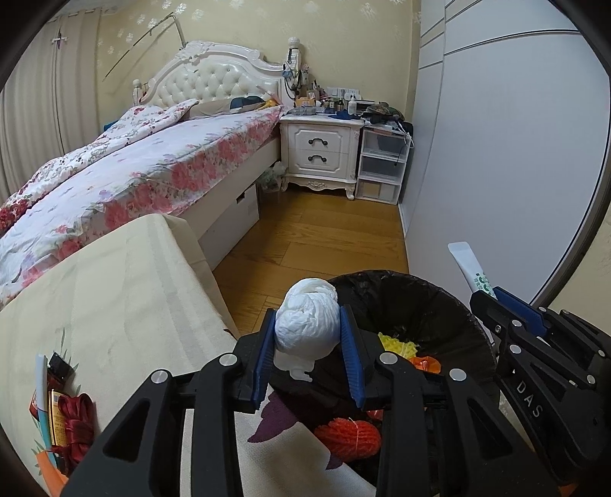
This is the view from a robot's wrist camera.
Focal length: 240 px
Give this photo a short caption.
Tidying up in a bedroom
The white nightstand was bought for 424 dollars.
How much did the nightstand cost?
The nightstand cost 424 dollars.
Compute the norm of the vector from the crumpled white tissue ball near (x=307, y=325) to the nightstand near (x=320, y=153). Answer in cm. Leave out the unit.
149.2
Is the cream cloth near (x=114, y=286) less than 7 centimeters out from the lens?
No.
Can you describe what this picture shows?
A robot gripper holds a crumpled white wad by a black-lined bin, in a bedroom with a floral-covered bed and a white nightstand.
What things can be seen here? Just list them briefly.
Gripper, white wad, bin, bed, nightstand, drawers, curtain, table
Between the crumpled white tissue ball near (x=307, y=325) and the black-lined trash bin near (x=440, y=294), what's closest to the camera?
crumpled white tissue ball
Could you work out the distance between the black-lined trash bin near (x=440, y=294) and the cream cloth near (x=114, y=286) in cm? Leave out the unit.
37.3
